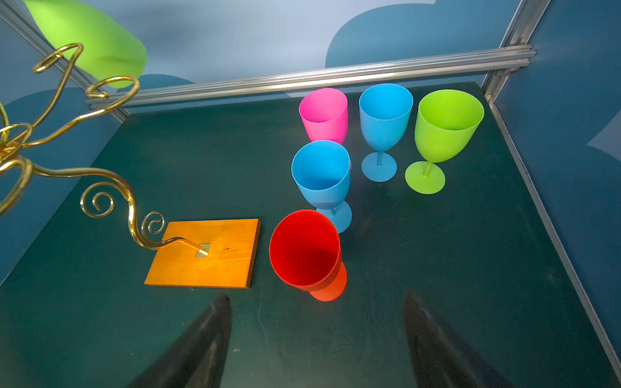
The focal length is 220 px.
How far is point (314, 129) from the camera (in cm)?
36.8
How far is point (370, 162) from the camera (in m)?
0.487
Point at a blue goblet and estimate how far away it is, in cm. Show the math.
Pixel: (386, 101)
Endpoints: (367, 177), (390, 83)
Size in pixels = sqrt((390 - 367)^2 + (177 - 83)^2) = 97 px
True size ≈ 18.1 cm
Depth = focal length * true size / size in pixels = 220 * 18.1 / 97 = 41.1 cm
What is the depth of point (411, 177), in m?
0.449
